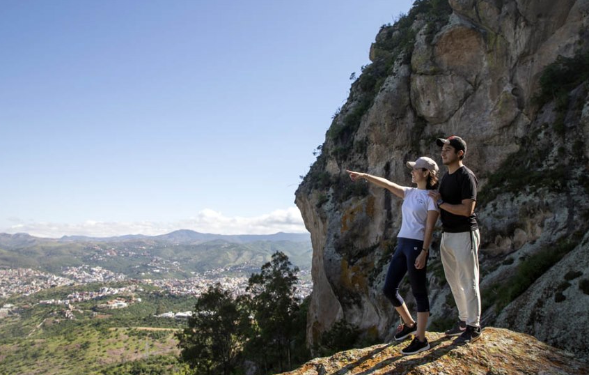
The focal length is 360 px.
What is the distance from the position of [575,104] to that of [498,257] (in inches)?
321

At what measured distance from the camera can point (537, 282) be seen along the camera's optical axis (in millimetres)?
8881

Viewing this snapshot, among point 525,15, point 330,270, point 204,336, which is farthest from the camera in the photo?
point 204,336

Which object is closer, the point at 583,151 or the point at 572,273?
the point at 572,273

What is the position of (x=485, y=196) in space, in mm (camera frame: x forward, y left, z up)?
(19670, -10130, -502)

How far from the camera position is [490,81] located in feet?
76.1

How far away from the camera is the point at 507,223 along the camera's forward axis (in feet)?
57.0

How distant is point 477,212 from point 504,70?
9.76 metres

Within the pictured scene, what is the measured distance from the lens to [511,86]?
2192 cm

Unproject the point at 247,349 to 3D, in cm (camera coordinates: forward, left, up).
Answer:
(3832, 506, -1733)

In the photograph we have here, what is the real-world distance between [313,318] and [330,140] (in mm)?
16876

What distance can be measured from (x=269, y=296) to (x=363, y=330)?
15.6m

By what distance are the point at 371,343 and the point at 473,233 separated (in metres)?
18.5

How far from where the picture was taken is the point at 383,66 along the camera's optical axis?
109 feet

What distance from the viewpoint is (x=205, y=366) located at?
39.5 metres

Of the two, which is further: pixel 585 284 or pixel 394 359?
pixel 585 284

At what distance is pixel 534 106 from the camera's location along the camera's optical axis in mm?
20102

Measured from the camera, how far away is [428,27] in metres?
26.5

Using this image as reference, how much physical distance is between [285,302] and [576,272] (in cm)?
3315

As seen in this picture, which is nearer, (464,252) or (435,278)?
(464,252)

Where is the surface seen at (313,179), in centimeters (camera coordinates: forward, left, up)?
(3646, -190, 80)

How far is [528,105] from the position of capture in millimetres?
20506

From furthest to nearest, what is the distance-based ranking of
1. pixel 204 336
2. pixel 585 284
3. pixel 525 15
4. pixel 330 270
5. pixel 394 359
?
pixel 204 336, pixel 330 270, pixel 525 15, pixel 585 284, pixel 394 359
